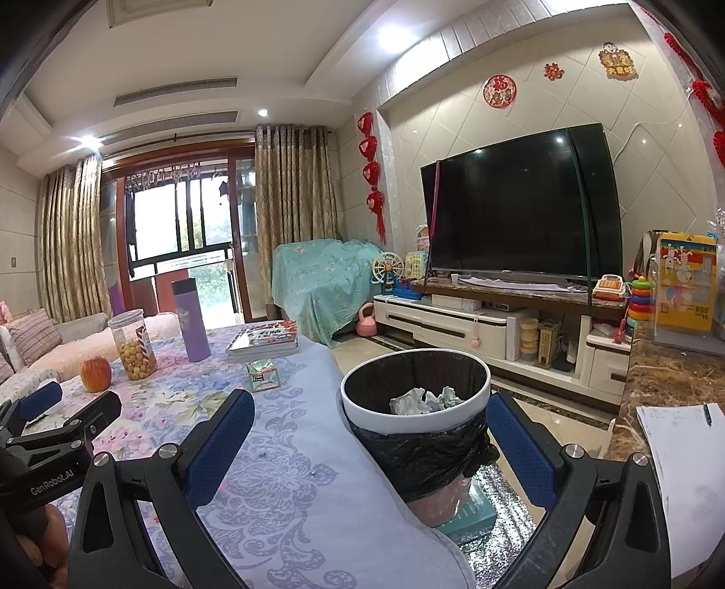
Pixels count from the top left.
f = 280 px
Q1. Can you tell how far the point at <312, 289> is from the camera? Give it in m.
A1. 1.9 m

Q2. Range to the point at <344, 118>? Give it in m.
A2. 2.8 m

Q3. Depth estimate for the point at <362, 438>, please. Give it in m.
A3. 0.3 m

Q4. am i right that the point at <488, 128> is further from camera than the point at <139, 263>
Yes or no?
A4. no

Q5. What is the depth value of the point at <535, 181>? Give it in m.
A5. 1.1 m

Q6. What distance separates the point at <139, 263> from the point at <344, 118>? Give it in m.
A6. 3.1 m

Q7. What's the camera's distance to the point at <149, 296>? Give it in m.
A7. 2.6 m

